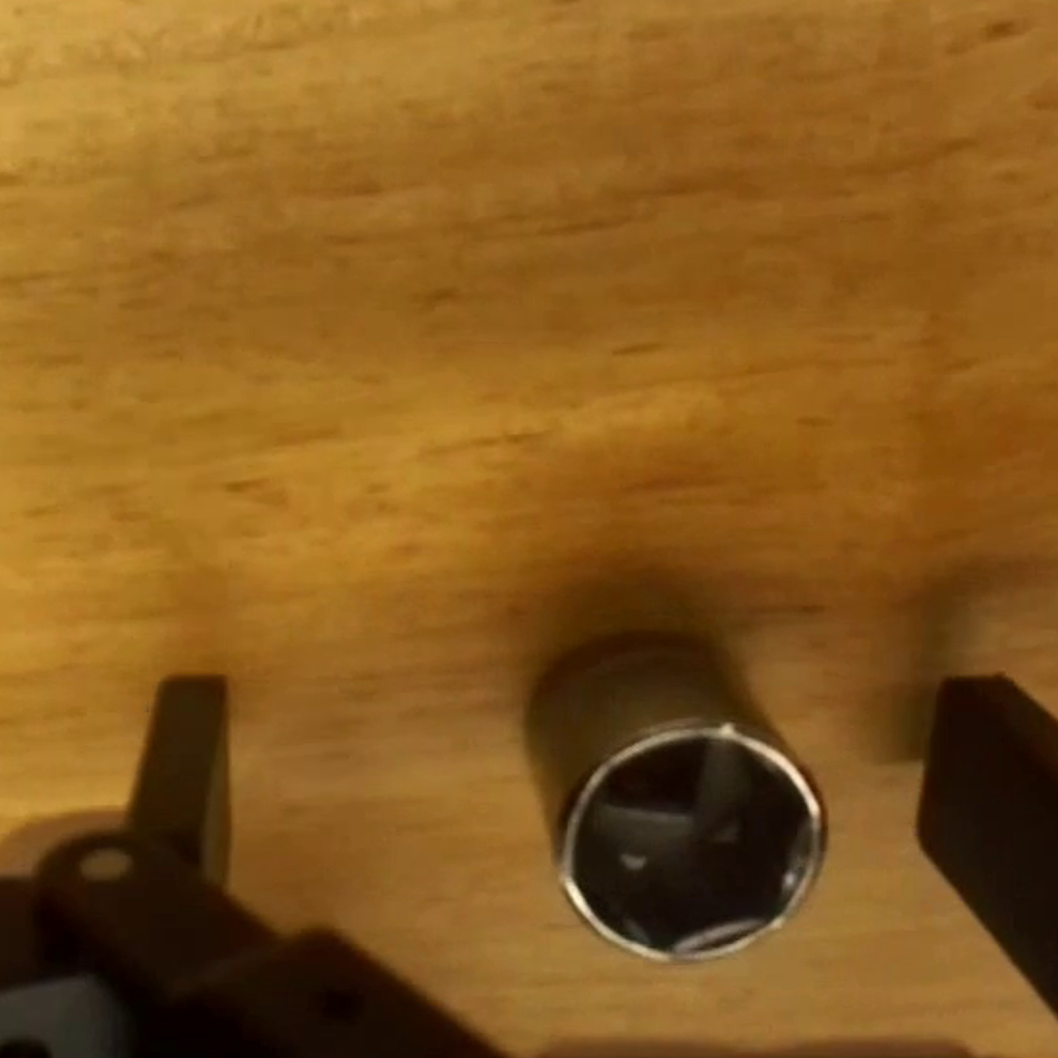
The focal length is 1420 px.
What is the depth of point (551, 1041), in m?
0.183
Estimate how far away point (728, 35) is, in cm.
14.5
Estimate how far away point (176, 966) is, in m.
0.102
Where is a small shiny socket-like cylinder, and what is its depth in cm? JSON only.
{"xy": [682, 802], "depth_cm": 14.3}
